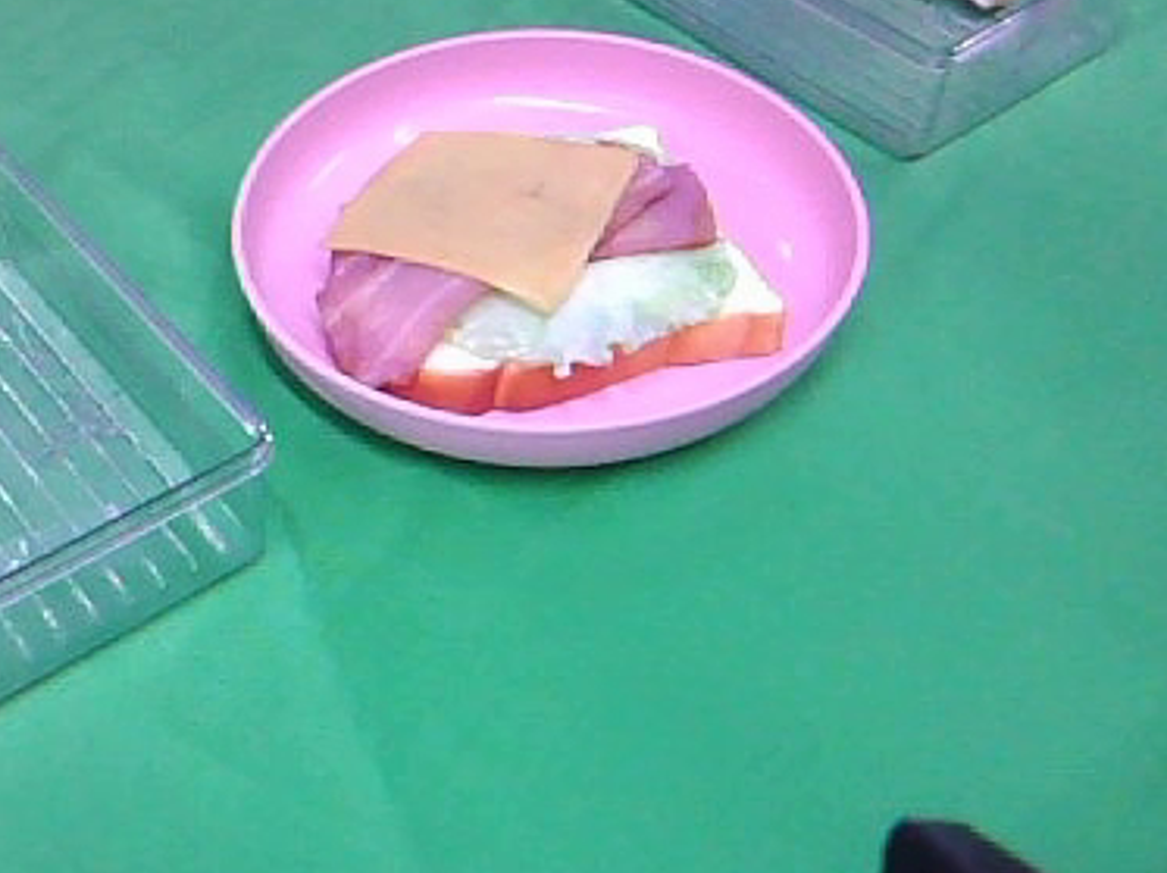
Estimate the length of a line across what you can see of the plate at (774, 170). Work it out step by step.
Actual size: about 20.5 cm
Edges: (233, 247), (868, 247)
Size in the image = 868 - 233 = 635 px
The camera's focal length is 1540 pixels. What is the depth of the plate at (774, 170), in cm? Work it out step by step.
Depth = focal length * actual size / size in the image = 1540 * 20.5 / 635 = 49.7 cm
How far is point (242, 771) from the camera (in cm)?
41.4
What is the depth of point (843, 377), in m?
0.502
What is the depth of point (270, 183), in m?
0.537
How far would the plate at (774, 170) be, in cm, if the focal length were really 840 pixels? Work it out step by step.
Depth = focal length * actual size / size in the image = 840 * 20.5 / 635 = 27.1 cm
